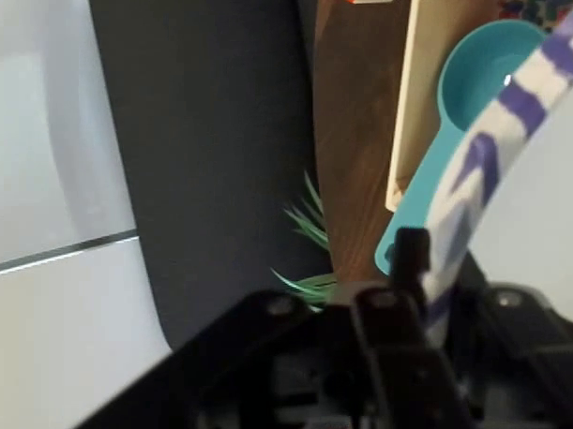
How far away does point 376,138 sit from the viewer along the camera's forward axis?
464 millimetres

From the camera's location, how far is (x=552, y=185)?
7.72 inches

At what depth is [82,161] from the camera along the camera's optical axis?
153.5 centimetres

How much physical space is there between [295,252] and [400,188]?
3.359 feet

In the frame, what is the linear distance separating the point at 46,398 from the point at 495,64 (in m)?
1.533

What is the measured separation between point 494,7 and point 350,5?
0.400 ft

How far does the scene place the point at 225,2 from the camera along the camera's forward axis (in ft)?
4.685

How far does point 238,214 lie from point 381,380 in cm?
131.4

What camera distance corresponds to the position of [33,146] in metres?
1.443

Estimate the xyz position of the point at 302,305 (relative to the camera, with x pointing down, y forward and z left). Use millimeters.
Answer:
(16, 121, -3)

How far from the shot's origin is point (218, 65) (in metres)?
1.415

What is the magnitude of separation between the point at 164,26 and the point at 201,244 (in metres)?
0.459

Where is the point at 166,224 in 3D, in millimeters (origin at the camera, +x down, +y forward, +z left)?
(21, 1510, 263)

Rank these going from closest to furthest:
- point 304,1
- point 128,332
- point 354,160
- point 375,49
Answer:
point 375,49, point 354,160, point 304,1, point 128,332

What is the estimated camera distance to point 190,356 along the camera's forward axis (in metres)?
0.110

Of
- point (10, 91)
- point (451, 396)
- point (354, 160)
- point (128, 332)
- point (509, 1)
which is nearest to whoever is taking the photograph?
point (451, 396)

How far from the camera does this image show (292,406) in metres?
0.123

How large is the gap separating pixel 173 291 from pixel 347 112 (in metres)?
1.126

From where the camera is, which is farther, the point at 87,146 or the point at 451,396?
the point at 87,146

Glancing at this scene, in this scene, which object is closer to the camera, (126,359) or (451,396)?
(451,396)

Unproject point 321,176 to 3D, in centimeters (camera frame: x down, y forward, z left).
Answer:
(-2.9, 52.2, -2.6)

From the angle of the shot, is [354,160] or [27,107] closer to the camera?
[354,160]

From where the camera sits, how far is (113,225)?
1636 mm
